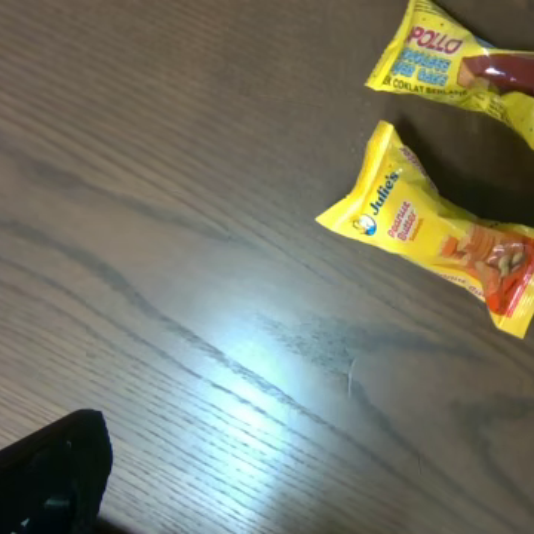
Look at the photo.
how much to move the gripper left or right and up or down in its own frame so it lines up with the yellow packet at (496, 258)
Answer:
You'd move 8.1 cm to the right and 2.5 cm down.
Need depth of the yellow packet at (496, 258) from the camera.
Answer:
Depth: 22.9 cm.
